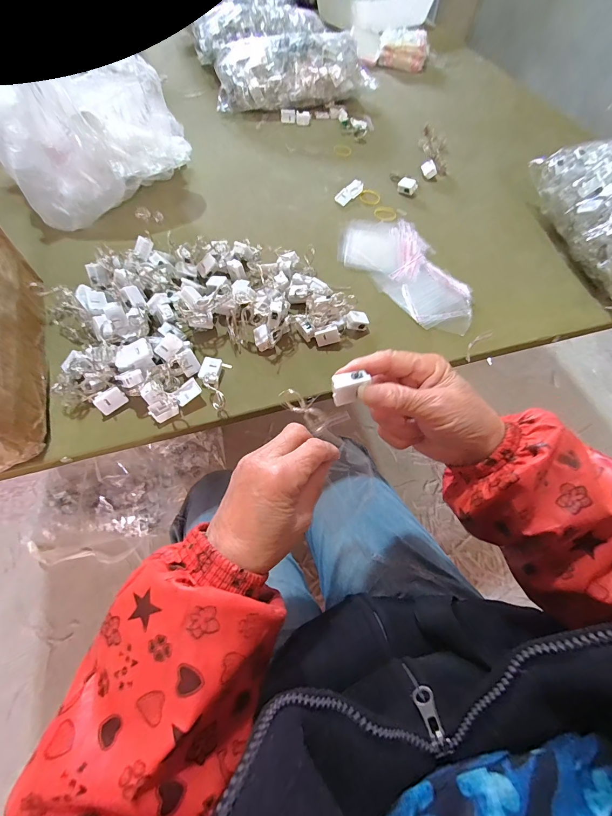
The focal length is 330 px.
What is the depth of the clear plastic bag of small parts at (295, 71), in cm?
65.2
